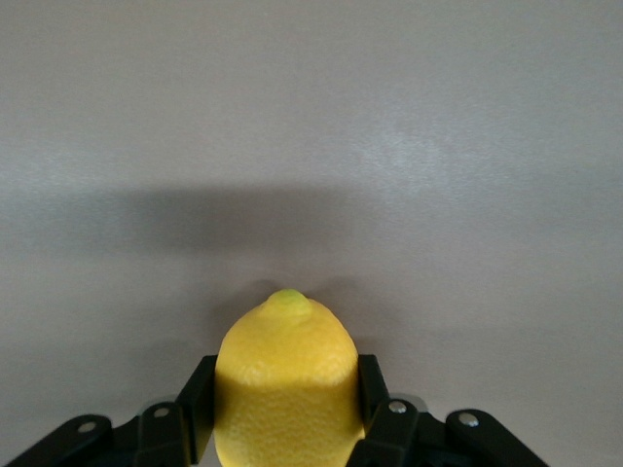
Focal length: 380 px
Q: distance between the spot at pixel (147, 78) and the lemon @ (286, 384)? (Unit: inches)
Approximately 5.5 in
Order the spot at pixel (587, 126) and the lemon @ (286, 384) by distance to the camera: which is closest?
The lemon @ (286, 384)
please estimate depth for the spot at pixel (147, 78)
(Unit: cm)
Approximately 16.1 cm
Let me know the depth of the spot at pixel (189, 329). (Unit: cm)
Approximately 17.4 cm
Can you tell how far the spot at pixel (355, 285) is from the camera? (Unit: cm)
Approximately 17.1 cm
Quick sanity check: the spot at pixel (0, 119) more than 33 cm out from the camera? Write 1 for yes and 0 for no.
0
